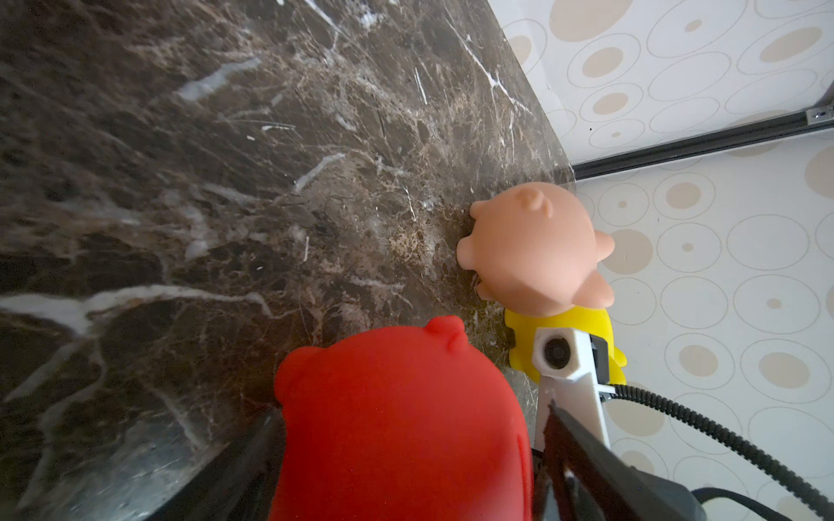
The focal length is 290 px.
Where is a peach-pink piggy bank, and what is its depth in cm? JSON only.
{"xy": [534, 248], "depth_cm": 22.4}
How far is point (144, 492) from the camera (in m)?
0.100
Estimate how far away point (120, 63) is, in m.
0.100
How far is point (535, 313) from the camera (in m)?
0.260
